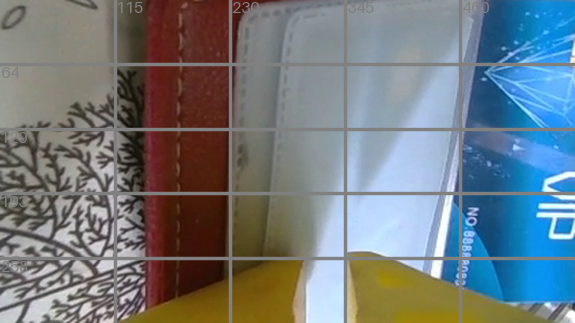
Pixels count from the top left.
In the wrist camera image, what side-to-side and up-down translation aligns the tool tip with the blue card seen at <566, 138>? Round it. To line the gripper up with the blue card seen at <566, 138>, it should move 6 cm right and 0 cm up.
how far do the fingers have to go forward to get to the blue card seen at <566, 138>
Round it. Along the gripper's pointing direction, the blue card seen at <566, 138> lies ahead of the fingertips by 4 cm.
